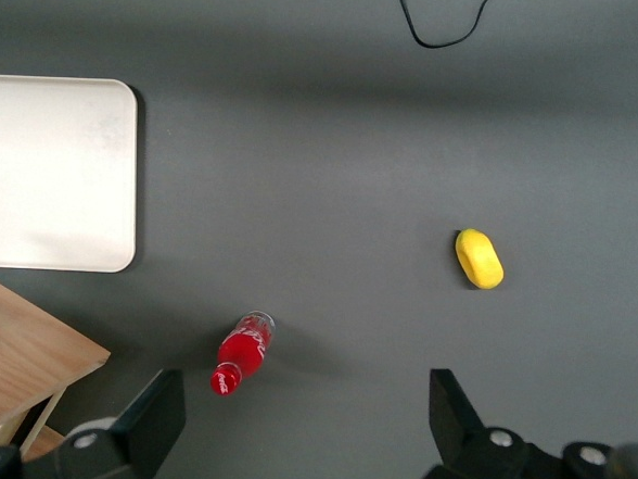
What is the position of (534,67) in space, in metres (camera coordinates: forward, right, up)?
(0.572, 0.302, 0.241)

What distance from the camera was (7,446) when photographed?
99 millimetres

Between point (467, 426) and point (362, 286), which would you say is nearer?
point (467, 426)

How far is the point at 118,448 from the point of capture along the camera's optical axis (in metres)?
0.106

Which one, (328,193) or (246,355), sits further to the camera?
(328,193)

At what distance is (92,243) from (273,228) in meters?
0.264

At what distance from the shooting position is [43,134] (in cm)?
59.6

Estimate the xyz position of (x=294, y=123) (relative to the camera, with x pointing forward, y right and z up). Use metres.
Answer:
(0.586, -0.034, 0.163)

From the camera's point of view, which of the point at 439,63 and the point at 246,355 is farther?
the point at 439,63

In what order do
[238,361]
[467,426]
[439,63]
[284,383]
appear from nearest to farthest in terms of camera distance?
[467,426]
[238,361]
[439,63]
[284,383]

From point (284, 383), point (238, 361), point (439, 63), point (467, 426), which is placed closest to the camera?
point (467, 426)

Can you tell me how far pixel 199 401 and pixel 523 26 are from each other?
71.1 cm

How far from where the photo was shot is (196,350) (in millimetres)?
618

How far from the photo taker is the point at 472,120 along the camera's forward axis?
0.580 m

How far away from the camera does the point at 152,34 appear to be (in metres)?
0.581

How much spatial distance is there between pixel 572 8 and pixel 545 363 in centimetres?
50.7

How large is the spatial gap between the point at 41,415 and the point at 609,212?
2.544 feet

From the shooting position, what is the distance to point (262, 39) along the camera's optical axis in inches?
22.75

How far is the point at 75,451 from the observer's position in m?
0.096

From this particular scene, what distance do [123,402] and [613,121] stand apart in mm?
821

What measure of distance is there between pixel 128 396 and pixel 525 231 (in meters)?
0.630

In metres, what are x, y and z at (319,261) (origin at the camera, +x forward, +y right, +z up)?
(0.602, 0.001, -0.031)

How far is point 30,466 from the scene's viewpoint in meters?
0.102
